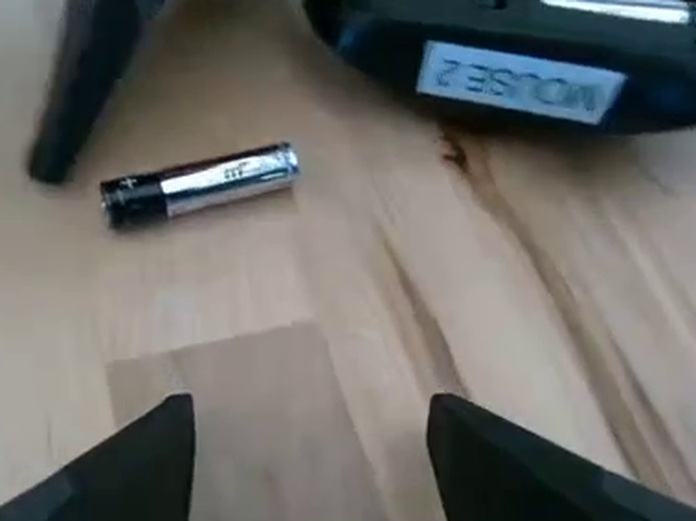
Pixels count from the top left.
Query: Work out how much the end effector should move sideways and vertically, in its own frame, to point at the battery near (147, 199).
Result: 1.5 in left, then 1.4 in up
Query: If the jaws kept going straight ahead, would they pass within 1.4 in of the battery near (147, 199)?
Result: no
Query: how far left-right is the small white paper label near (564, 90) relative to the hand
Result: 2.3 in right
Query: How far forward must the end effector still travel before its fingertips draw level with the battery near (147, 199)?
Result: approximately 1.5 in
